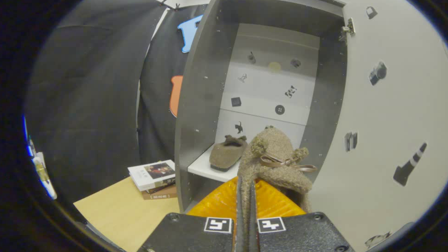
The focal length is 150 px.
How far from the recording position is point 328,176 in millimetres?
254

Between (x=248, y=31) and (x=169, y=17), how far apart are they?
0.791m

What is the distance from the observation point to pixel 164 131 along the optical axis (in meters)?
0.893

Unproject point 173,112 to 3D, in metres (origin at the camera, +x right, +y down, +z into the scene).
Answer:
(-0.313, -0.093, 0.868)

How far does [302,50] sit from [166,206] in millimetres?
973

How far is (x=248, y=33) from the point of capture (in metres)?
0.503

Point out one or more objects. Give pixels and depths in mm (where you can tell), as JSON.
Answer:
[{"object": "fuzzy brown shoe", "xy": [277, 161], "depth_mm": 155}, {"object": "white shelf", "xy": [203, 165], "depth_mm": 417}, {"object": "cabinet door", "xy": [395, 113]}, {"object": "shoe cabinet", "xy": [201, 90], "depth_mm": 376}, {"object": "wooden floor", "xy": [123, 213]}]

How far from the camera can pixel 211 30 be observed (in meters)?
0.308

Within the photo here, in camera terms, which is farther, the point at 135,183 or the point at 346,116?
the point at 135,183

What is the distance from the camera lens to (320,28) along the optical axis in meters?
0.340

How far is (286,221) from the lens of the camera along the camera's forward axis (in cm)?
6.3

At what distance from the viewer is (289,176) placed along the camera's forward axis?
0.447 ft

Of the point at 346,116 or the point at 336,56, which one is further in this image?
the point at 336,56

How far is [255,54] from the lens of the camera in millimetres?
514

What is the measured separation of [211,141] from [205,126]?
0.123m

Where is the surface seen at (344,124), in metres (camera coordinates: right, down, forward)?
(0.255, 0.001, 0.239)

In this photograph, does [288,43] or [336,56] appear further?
[288,43]

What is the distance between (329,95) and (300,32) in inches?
14.56
